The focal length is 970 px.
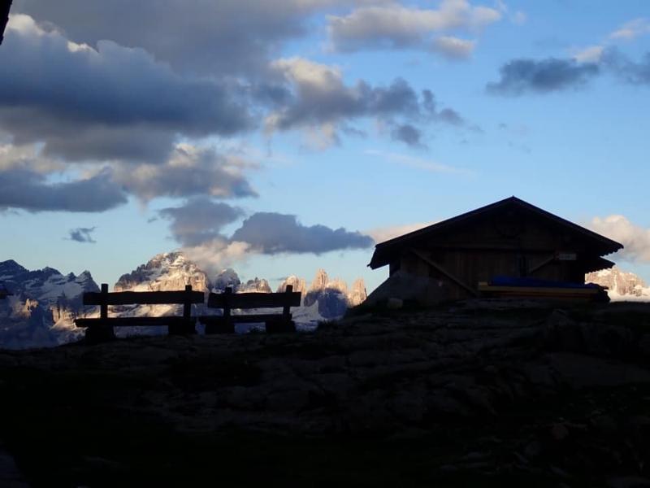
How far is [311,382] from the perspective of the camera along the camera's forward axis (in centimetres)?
2006

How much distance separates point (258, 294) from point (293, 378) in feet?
35.2

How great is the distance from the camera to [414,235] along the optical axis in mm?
39156

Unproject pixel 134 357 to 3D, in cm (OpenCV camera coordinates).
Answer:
(-451, 268, 2298)

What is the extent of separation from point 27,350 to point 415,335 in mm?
9907

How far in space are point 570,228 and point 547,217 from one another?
1.09m

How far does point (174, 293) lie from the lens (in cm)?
2922

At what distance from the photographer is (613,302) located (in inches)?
1243

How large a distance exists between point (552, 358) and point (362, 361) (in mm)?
4159

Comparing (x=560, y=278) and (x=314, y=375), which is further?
(x=560, y=278)

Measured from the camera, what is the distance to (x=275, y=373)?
68.7 feet

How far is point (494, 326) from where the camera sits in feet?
85.5

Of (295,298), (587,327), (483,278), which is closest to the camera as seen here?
(587,327)

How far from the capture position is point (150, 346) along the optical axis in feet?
79.9

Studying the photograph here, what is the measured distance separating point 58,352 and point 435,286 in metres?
18.2

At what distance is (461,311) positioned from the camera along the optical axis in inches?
1164

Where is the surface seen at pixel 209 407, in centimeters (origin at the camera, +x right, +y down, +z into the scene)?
(-226, 320, 1897)

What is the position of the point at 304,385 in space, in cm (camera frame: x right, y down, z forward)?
(-43, 290, 1994)

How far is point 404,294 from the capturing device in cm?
3781

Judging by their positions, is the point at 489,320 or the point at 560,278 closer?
the point at 489,320

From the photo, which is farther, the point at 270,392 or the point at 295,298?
the point at 295,298

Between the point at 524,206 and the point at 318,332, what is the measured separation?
16.2 meters

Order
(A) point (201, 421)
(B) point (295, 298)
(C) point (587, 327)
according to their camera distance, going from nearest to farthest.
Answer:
(A) point (201, 421) → (C) point (587, 327) → (B) point (295, 298)
